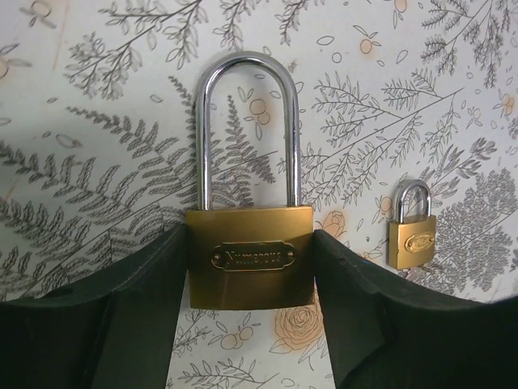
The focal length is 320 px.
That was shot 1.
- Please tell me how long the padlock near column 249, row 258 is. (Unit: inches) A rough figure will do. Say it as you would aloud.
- five inches
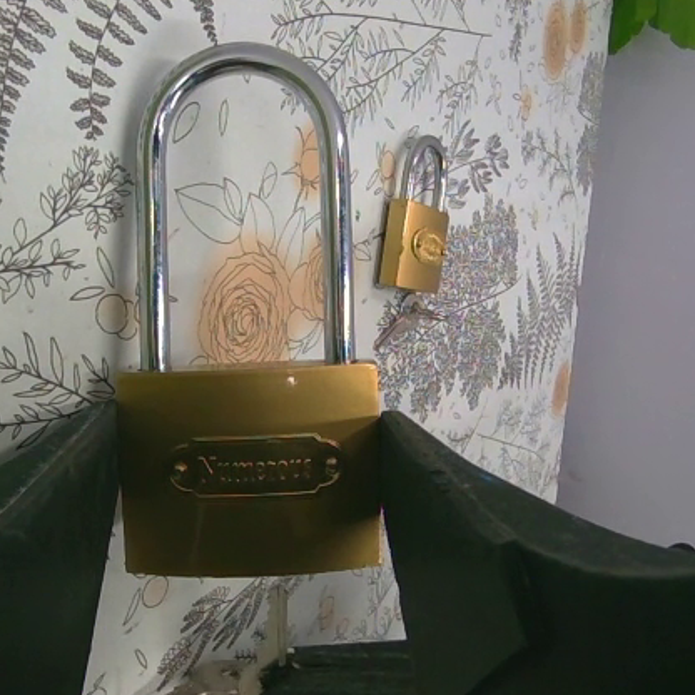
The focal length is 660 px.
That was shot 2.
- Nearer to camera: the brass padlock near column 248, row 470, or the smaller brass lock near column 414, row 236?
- the brass padlock
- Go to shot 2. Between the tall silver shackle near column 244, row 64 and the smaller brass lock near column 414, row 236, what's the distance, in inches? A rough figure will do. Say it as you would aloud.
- four inches
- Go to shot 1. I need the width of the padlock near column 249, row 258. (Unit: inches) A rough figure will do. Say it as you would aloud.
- two inches
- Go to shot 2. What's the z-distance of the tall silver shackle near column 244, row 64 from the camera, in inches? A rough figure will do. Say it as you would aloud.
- six inches
